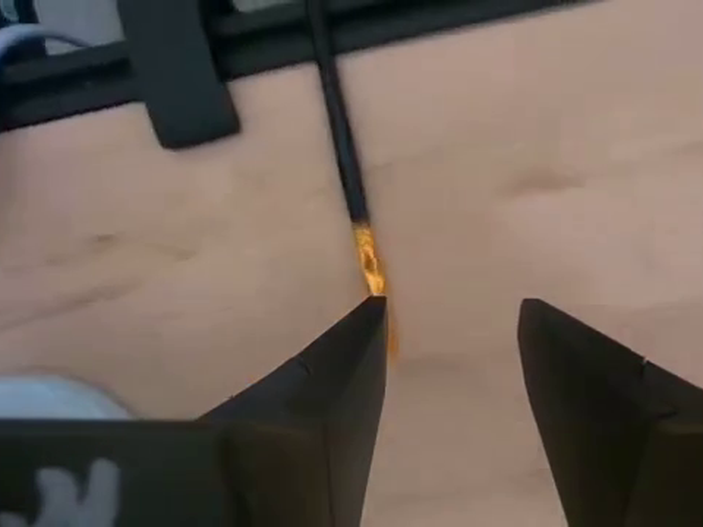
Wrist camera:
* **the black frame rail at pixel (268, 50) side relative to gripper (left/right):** Left.
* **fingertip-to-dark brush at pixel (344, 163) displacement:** Left 3.4 cm, then up 3.3 cm, then forward 6.1 cm.
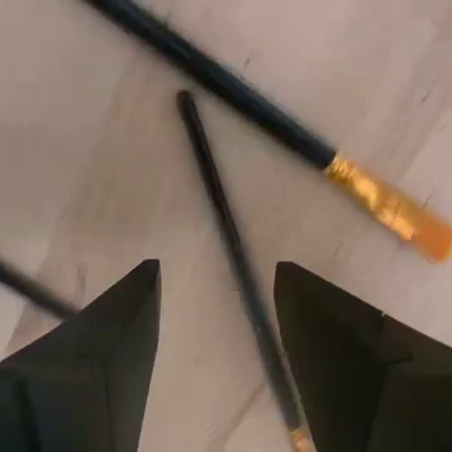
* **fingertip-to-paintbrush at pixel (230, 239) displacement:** Right 0.3 cm, then up 0.7 cm, then forward 2.4 cm.
